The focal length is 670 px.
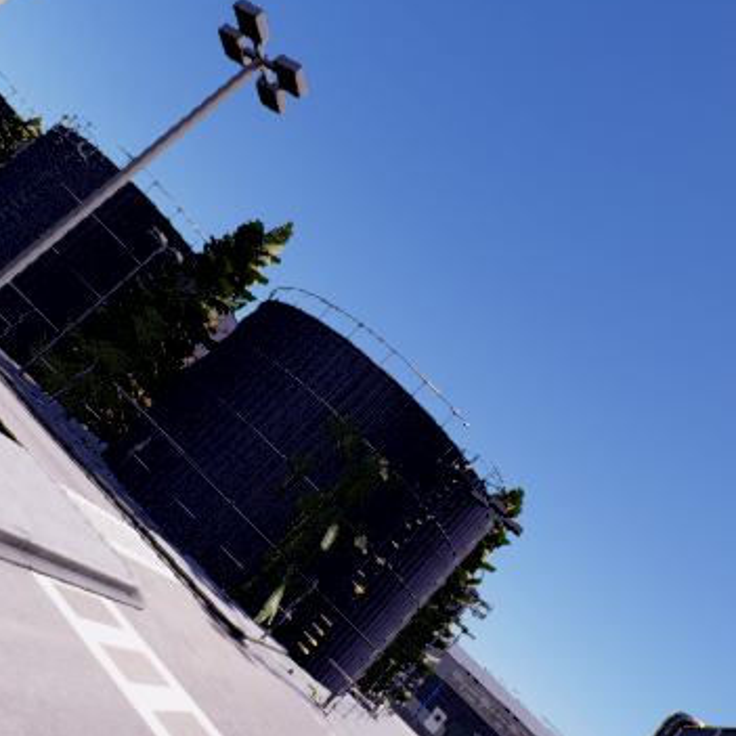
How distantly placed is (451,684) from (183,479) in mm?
57831

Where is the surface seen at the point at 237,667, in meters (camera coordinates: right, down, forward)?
(-3.64, 8.34, 17.88)

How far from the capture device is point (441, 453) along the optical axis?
31.7 metres

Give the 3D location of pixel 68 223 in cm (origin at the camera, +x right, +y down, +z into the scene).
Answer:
(-596, -282, 1303)

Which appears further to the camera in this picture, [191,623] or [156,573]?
[156,573]

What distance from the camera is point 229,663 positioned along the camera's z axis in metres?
17.4

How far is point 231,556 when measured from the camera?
25930 mm

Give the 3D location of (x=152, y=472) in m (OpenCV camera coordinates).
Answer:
(-10.14, 4.95, 30.32)

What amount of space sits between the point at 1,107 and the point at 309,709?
1914 inches

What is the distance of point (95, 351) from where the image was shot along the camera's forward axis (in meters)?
33.1

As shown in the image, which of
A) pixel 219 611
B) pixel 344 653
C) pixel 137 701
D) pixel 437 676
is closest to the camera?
pixel 137 701

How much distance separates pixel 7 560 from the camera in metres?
9.60

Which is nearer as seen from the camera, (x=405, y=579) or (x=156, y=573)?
(x=156, y=573)

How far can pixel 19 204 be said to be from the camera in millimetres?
38835

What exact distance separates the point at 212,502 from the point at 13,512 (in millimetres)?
18386

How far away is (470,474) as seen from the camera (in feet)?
107

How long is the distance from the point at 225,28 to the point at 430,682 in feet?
247

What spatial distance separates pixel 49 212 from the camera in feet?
127

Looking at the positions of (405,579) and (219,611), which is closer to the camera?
(219,611)

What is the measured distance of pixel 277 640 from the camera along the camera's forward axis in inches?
1126

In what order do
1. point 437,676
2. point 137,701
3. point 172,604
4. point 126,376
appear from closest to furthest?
point 137,701 → point 172,604 → point 126,376 → point 437,676

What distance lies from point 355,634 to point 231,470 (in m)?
9.77

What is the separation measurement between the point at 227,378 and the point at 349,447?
724 cm
